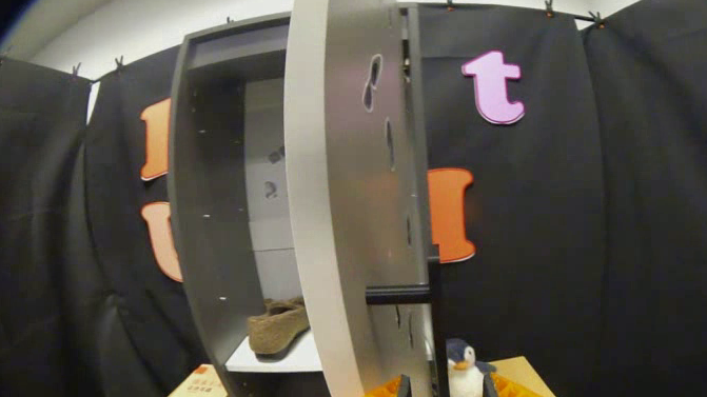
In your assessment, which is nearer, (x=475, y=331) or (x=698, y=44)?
(x=698, y=44)

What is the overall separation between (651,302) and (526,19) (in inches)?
42.53

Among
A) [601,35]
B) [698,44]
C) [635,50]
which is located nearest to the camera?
[698,44]

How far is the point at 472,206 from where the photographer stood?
0.915 m

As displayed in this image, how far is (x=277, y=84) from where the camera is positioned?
761mm

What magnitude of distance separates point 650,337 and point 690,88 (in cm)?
79.0

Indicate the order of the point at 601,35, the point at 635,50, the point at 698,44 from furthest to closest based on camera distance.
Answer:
the point at 601,35 → the point at 635,50 → the point at 698,44

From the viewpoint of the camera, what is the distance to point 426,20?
93.8 centimetres

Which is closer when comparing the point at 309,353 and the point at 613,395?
the point at 309,353

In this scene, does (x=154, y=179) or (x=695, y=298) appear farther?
(x=154, y=179)

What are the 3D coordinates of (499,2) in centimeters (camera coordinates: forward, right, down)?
(93.9, 43.6, -80.4)

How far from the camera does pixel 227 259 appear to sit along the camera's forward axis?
60.0cm

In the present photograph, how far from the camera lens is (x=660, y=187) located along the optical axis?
62.2 cm

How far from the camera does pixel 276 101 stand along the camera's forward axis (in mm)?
762

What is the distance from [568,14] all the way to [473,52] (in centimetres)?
40.0

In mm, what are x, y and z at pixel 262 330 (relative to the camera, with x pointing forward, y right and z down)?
(476, -147, 218)

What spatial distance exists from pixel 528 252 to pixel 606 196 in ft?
1.049

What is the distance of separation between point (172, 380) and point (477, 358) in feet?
3.452

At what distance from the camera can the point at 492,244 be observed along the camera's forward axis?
0.899 m

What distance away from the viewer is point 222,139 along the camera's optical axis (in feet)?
2.100

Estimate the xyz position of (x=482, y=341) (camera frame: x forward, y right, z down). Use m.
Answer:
(0.898, 0.369, 0.494)

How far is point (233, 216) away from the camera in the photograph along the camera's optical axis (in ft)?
2.180

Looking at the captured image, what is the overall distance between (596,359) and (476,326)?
47.2 centimetres
